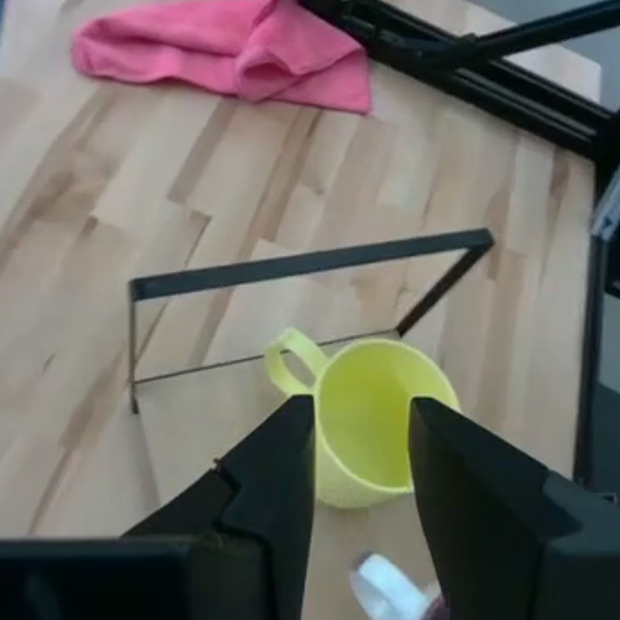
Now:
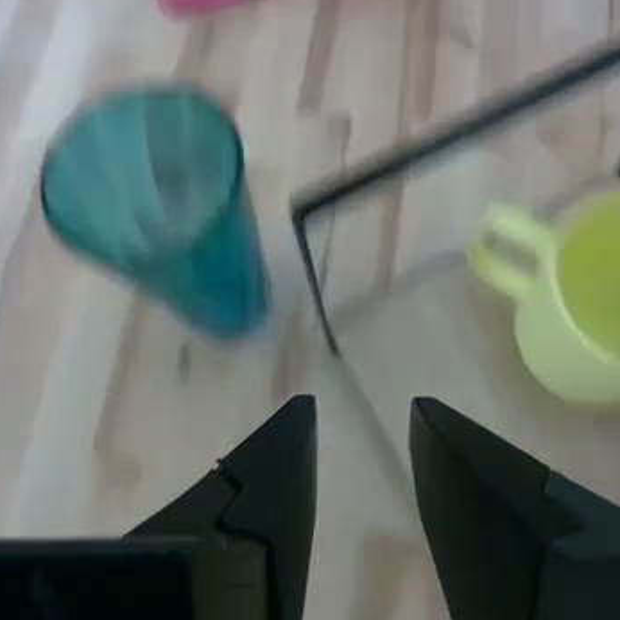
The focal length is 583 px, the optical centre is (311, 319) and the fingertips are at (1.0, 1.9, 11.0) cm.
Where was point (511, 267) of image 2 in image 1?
[295, 378]
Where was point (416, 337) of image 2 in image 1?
[207, 416]
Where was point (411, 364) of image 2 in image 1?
[197, 436]
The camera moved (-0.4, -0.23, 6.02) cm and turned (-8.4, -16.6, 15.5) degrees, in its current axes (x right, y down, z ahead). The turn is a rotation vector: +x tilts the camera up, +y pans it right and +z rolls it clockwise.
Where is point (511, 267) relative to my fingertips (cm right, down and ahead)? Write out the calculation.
Match in image 1: (295, 378)
Lens distortion: small
With the camera's turn undone = (295, 378) rotated by (8.4, 16.6, -15.5) degrees = (471, 272)
Parallax in x = 471 - 511 = -40 px
Pixels from centre = 471 - 311 = 160 px
Depth = (focal length · move right - pixels from centre · move ahead) / parallax = (583 · (-0.4) - 160 · 6.02) / (-40) = (-233.2 - 963.2) / (-40) = -1196.4 / (-40) = 29.9 cm
Right of the camera = (x - centre x) · depth / focal length = (511 - 311) · 29.9 / 583 = 10.3 cm
Down from the camera = (y - centre y) · depth / focal length = (267 - 319) · 29.9 / 583 = -2.7 cm
From the fingertips = (right, down, depth) - fingertips = (10.3, -2.7, 29.9) - (1.0, 1.9, 11.0) = (9.3, -4.6, 18.9) cm
Between the fingers? no
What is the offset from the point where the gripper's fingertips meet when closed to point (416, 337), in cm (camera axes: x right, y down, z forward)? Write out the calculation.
Match in image 1: (207, 416)
Lens distortion: small
With the camera's turn undone = (207, 416) rotated by (8.4, 16.6, -15.5) degrees = (394, 331)
Parallax in x = 394 - 416 = -22 px
Pixels from centre = 394 - 311 = 83 px
Depth = (focal length · move right - pixels from centre · move ahead) / parallax = (583 · (-0.4) - 83 · 6.02) / (-22) = (-233.2 - 499.66) / (-22) = -732.86 / (-22) = 33.3 cm
Right of the camera = (x - centre x) · depth / focal length = (416 - 311) · 33.3 / 583 = 6.0 cm
Down from the camera = (y - centre y) · depth / focal length = (337 - 319) · 33.3 / 583 = 1.0 cm
From the fingertips = (right, down, depth) - fingertips = (6.0, 1.0, 33.3) - (1.0, 1.9, 11.0) = (5.0, -0.9, 22.3) cm
Between the fingers? no
